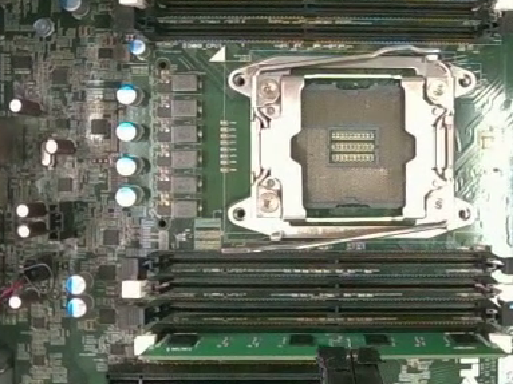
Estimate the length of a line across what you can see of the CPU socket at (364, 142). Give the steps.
Physical size ≈ 8.4 cm
Endpoints: (251, 145), (454, 141)
Size in the image = sqrt((454 - 251)^2 + (145 - 141)^2) = 203 px
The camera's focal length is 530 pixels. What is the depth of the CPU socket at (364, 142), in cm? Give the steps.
Depth = focal length * physical size / size in the image = 530 * 8.4 / 203 = 21.9 cm
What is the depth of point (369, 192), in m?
0.220
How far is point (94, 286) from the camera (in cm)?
22.1
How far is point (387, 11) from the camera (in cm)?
21.9
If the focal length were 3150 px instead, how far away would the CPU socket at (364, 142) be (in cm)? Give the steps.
Depth = focal length * physical size / size in the image = 3150 * 8.4 / 203 = 130.3 cm
